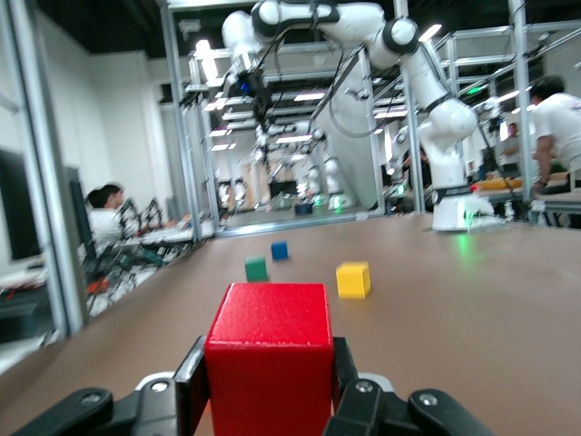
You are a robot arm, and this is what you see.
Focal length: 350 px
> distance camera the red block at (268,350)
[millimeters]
130 millimeters
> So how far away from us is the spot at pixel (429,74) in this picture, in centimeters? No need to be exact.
108 centimeters
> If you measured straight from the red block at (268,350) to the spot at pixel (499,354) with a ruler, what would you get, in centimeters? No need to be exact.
35 centimeters
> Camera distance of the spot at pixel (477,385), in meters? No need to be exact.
0.32 meters
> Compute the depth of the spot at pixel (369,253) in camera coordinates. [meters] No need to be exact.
0.98 meters
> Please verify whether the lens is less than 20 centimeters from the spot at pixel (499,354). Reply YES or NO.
NO
